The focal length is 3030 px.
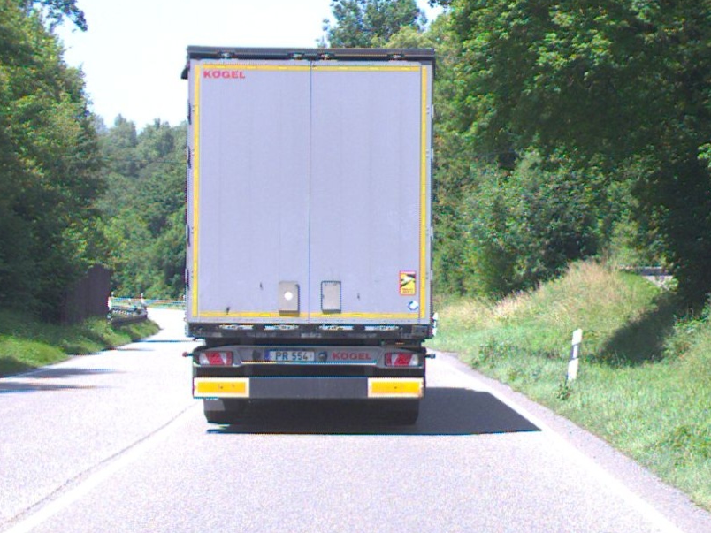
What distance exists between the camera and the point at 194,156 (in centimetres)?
3017

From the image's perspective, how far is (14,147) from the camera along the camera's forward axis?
77545 mm

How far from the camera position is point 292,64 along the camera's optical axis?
1200 inches

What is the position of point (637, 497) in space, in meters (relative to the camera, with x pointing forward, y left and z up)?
(22.79, -2.12, -1.73)

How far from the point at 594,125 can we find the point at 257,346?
94.7 feet

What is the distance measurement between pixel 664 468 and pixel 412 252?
5.02m

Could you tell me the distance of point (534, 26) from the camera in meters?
56.3

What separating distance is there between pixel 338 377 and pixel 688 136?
1236 inches

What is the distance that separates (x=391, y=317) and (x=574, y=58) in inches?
1003

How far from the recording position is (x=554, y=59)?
188ft

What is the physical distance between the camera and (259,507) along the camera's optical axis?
21102 millimetres

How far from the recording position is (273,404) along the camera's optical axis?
3075cm

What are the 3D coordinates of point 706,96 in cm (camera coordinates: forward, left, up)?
(5830, -676, 326)

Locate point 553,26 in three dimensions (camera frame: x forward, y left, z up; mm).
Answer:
(55976, -3657, 4389)

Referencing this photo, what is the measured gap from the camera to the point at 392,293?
99.8 ft

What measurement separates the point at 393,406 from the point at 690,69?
2770 centimetres

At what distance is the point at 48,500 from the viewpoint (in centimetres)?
2175
